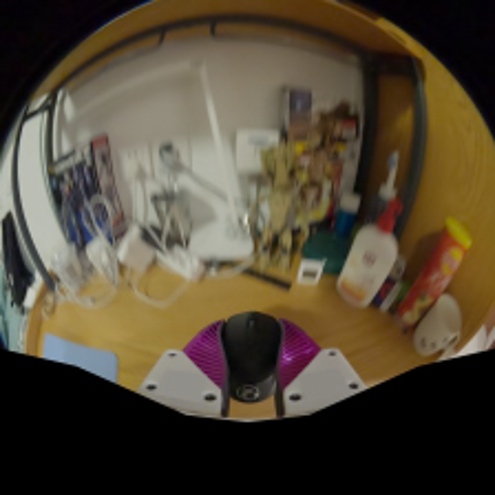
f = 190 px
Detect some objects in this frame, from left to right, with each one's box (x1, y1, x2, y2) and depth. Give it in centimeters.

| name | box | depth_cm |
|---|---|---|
| white cable | [82, 194, 115, 245] | 33.3 |
| white power adapter | [86, 236, 119, 285] | 35.0 |
| white power adapter | [117, 223, 155, 274] | 34.4 |
| white cable | [128, 270, 190, 309] | 35.2 |
| white power adapter | [157, 245, 206, 281] | 36.3 |
| white desk lamp | [157, 62, 254, 261] | 44.6 |
| white cable | [208, 256, 256, 278] | 40.1 |
| blue bottle | [334, 192, 360, 239] | 38.9 |
| white lotion bottle | [336, 199, 402, 307] | 25.1 |

